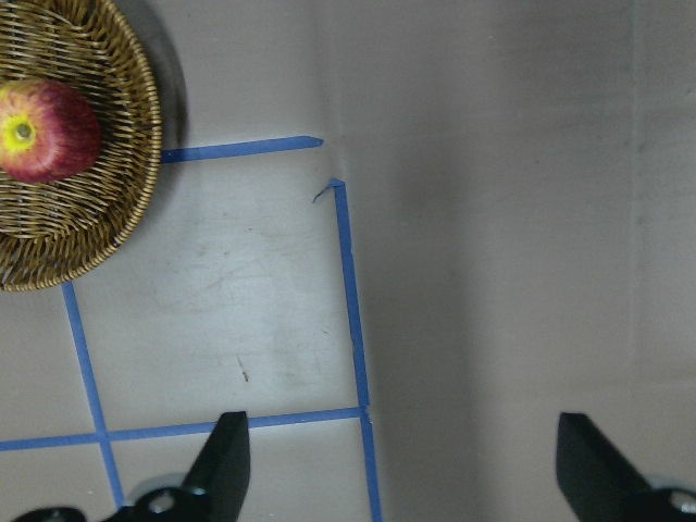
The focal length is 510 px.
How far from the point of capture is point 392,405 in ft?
1.478

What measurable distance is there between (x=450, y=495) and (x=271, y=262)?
274 millimetres

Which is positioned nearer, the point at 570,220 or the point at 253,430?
the point at 570,220

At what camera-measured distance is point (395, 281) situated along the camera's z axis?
0.423 meters

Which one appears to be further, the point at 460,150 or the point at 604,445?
the point at 460,150

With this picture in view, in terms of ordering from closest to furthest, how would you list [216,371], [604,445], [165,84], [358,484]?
[604,445] → [165,84] → [216,371] → [358,484]

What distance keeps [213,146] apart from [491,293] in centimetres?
25.4

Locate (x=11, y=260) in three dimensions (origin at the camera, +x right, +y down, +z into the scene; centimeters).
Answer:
(-27.1, -0.1, 39.5)

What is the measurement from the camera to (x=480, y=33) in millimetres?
375

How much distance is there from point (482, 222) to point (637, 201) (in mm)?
127

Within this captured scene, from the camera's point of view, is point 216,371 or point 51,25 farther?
point 216,371

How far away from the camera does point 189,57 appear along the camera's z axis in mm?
377

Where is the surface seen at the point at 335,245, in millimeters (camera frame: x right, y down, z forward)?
(-18, -13, 415)

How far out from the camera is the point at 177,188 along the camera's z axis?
0.401 meters

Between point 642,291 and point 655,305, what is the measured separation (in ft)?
0.058

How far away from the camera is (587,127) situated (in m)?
0.394

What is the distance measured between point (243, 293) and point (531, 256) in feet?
0.790

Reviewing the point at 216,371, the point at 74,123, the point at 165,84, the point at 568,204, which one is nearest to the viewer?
the point at 74,123

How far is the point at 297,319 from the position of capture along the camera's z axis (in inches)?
16.92

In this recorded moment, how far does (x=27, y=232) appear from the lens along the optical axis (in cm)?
40.5

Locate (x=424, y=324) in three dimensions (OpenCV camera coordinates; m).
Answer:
(0.057, 0.054, 0.433)

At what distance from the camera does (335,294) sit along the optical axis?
0.425 metres

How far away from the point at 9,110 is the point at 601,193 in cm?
43.3
